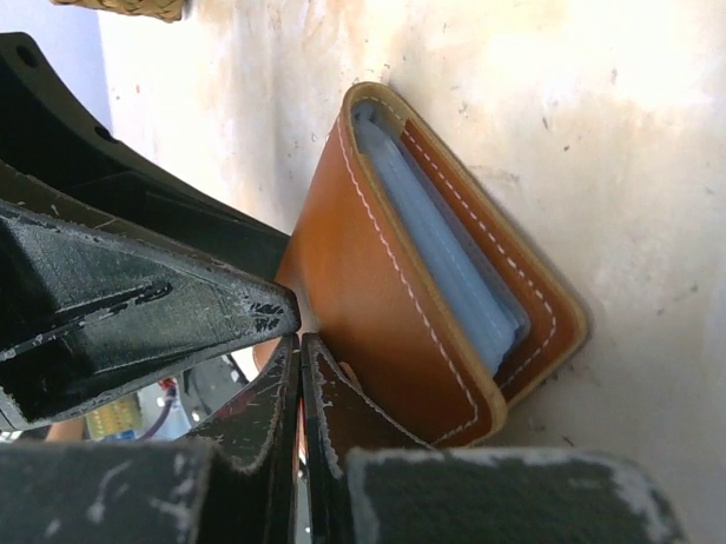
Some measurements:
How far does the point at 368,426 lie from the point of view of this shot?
82 mm
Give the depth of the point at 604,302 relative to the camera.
83 mm
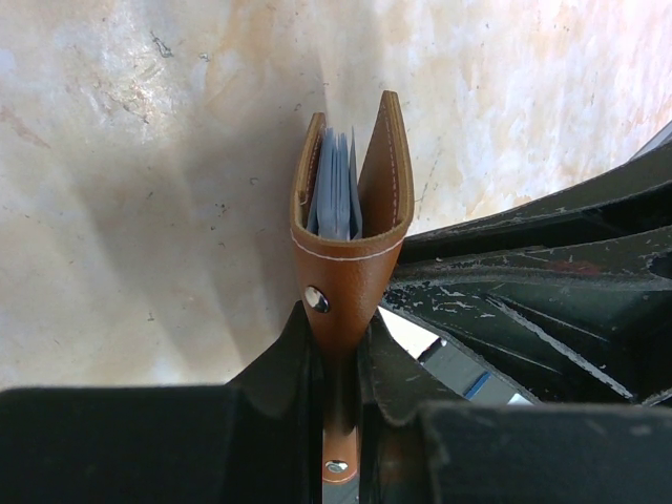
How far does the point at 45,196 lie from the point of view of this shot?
108 mm
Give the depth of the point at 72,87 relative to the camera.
106 mm
